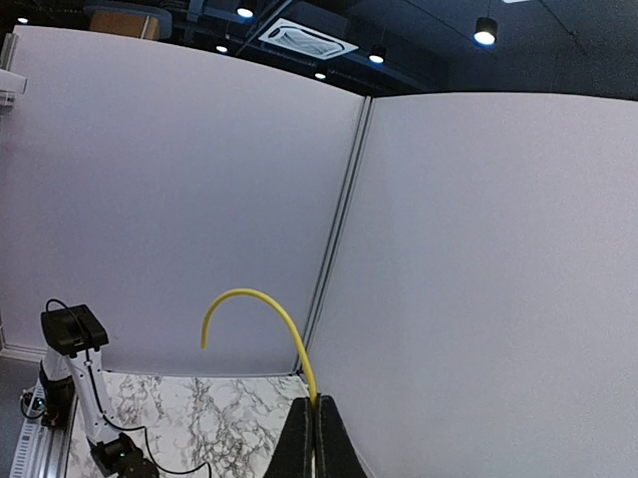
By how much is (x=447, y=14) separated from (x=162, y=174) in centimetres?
383.5

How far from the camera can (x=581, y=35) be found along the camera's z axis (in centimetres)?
239.7

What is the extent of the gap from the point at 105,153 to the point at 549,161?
0.977m

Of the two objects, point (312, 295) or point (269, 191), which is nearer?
point (269, 191)

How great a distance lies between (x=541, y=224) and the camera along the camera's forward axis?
0.496m

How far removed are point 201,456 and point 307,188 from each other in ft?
2.581

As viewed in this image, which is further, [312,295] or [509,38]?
[509,38]

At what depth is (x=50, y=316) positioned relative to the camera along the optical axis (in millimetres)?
459

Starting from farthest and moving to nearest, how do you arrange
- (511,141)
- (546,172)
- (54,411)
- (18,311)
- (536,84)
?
(536,84)
(18,311)
(54,411)
(511,141)
(546,172)

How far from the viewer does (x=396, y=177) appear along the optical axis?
2.841 ft

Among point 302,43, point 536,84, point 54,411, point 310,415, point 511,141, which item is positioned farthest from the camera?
point 302,43

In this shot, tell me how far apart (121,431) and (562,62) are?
4.374 meters

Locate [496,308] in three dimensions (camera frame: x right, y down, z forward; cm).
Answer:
(31.9, 12.5, 56.1)

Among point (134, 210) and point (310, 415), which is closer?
point (310, 415)

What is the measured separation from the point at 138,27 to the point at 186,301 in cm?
393.5

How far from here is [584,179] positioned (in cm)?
42.3

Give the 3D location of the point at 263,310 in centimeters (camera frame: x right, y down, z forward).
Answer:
(-17.7, 22.7, 107.8)

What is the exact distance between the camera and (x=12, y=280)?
0.712 meters

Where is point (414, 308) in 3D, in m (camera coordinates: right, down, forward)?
(0.216, 0.156, 0.751)

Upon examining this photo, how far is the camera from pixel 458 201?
2.208ft

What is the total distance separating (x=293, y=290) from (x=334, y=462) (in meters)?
1.050

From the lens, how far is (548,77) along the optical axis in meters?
2.927

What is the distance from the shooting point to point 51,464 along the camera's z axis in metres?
0.474
